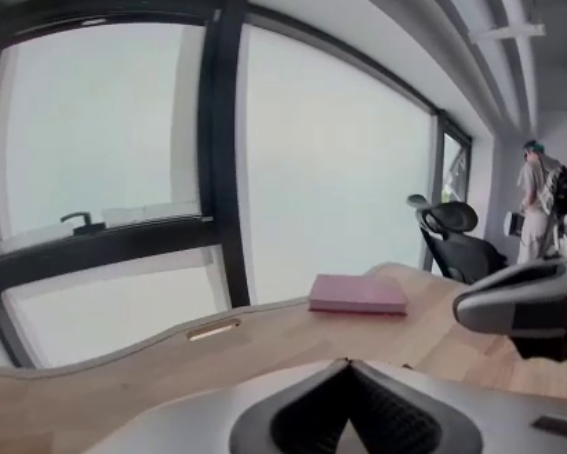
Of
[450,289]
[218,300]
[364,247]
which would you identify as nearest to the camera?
[450,289]

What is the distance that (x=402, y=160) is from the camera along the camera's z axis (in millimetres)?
1294

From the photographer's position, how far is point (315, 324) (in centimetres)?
41.1

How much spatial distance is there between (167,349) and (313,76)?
45.27 inches

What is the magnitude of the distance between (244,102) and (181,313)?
0.838 m

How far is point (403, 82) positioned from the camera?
1.111 m

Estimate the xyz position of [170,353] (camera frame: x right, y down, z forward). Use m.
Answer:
(-0.231, 0.229, 0.355)

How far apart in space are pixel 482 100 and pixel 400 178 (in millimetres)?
1289

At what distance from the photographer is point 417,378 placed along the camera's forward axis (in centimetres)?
5.9

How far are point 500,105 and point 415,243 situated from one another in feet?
5.732

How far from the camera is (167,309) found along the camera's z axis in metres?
0.750

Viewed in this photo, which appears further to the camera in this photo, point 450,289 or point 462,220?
point 462,220

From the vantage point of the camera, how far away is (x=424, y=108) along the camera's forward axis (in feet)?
4.335

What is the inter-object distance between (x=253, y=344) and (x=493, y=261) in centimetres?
75.6

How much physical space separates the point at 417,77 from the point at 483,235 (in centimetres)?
198.6

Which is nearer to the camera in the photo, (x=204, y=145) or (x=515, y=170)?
(x=204, y=145)

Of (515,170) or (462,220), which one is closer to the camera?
(462,220)

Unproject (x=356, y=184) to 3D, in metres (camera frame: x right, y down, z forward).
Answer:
(0.399, -0.251, 1.122)

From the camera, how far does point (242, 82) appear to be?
76.8 centimetres

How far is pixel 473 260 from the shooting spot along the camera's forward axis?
0.555m

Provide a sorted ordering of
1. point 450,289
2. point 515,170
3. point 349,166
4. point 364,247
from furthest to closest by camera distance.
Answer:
point 515,170 → point 364,247 → point 349,166 → point 450,289

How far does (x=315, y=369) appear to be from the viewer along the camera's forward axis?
0.286 feet

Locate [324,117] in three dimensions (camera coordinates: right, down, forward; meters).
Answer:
(0.177, -0.539, 0.971)
